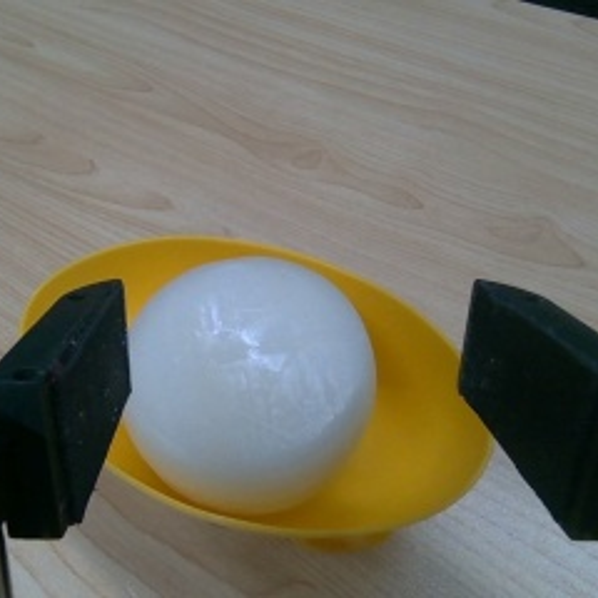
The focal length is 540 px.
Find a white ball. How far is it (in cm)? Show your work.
Position in the image: (252, 367)
Edges: (250, 257), (250, 512)
Apparent span = 512 − 257 = 255 px
Actual span ≈ 6.4 cm
Depth = focal length × actual span / apparent span = 540 × 6.4 / 255 = 13.6 cm
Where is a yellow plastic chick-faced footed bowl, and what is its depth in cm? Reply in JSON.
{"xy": [412, 469], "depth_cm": 13.7}
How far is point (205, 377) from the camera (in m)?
0.13
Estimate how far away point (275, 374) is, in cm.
12.6
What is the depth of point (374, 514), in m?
0.13
